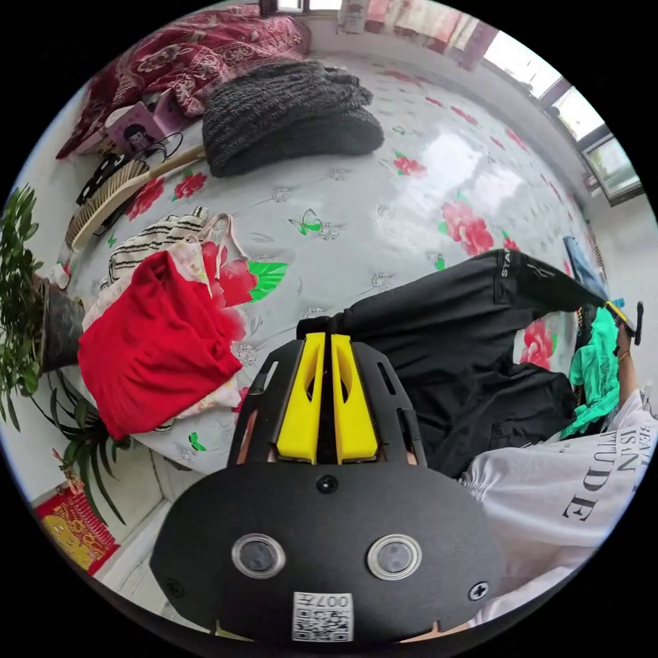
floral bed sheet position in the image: (383, 205)
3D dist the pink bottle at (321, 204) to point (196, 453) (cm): Can't see any pink bottle.
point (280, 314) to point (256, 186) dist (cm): 20.1
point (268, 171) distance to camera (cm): 22.7
